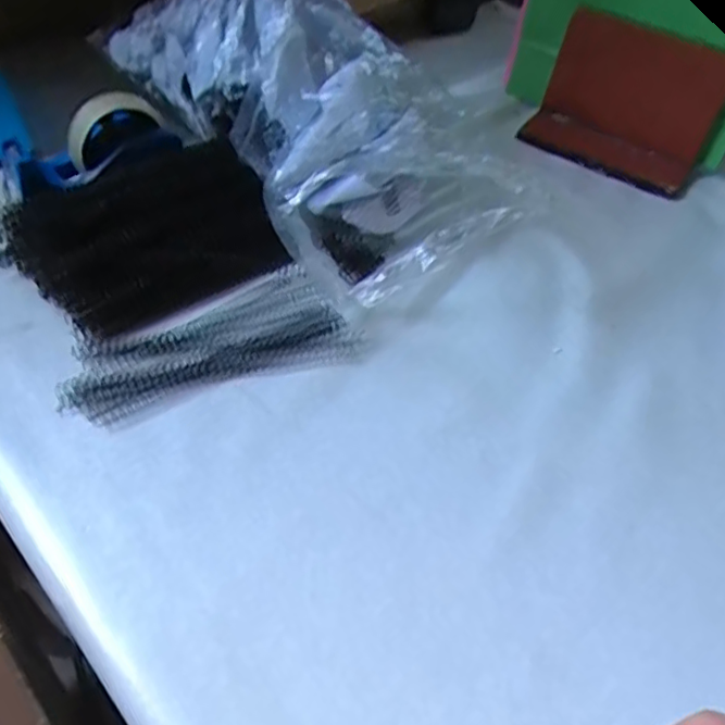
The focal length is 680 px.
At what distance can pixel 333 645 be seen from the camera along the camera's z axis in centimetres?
39.9

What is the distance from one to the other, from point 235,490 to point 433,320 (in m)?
0.231

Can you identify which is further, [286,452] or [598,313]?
[598,313]

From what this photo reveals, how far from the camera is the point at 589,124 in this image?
0.846m

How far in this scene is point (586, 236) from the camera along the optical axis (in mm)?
699

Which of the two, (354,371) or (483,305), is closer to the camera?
(354,371)

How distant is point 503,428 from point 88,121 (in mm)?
442

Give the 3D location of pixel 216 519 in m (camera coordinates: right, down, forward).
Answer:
(-0.096, 0.103, 0.449)

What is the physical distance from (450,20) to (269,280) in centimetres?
67.6

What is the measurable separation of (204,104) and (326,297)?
259 mm

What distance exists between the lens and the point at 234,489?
1.524 ft

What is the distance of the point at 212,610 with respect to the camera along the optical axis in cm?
40.7

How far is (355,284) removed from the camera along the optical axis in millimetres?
608

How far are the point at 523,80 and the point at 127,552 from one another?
2.414ft

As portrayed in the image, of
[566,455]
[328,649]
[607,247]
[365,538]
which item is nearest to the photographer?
[328,649]

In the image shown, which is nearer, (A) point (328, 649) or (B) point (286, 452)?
(A) point (328, 649)

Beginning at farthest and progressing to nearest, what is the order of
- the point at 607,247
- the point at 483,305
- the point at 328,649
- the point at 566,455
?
the point at 607,247 → the point at 483,305 → the point at 566,455 → the point at 328,649

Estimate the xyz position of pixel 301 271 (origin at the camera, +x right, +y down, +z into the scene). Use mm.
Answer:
(-55, -83, 615)

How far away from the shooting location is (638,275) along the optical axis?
0.664 metres

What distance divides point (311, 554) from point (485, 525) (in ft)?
0.390

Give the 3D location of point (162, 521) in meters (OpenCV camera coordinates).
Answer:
(-0.130, 0.103, 0.442)

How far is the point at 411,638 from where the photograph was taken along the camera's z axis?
40.4 cm

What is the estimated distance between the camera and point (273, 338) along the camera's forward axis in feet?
1.853
